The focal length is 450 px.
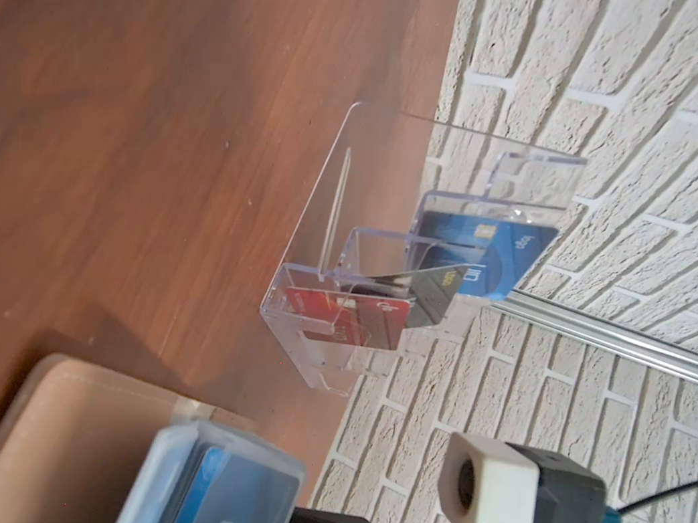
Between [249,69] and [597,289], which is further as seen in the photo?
[597,289]

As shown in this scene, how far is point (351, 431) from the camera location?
798 mm

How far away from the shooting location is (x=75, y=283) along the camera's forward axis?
0.079m

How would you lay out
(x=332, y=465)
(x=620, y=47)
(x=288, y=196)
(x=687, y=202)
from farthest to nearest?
1. (x=332, y=465)
2. (x=687, y=202)
3. (x=620, y=47)
4. (x=288, y=196)

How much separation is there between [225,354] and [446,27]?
34.8cm

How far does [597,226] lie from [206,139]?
656mm

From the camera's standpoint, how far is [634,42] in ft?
1.483

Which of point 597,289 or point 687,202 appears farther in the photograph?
point 597,289

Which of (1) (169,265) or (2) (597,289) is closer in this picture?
(1) (169,265)

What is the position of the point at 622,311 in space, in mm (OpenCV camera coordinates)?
(428, 81, 820)

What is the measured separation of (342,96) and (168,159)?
11.7 centimetres

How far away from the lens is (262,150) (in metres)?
0.141

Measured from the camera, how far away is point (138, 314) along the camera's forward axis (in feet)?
0.333

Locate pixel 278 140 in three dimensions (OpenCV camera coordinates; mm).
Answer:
(-25, -37, 152)

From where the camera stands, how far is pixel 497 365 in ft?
2.802

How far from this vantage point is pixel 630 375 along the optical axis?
853mm

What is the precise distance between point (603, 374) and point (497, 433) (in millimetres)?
205

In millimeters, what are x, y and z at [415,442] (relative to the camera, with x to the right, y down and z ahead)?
(109, 297, 796)

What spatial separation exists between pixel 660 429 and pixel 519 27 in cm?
67.0

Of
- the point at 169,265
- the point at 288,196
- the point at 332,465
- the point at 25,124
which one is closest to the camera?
the point at 25,124

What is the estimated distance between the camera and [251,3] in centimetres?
11.3

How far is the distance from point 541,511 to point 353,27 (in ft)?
0.611

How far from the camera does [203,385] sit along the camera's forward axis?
0.151m
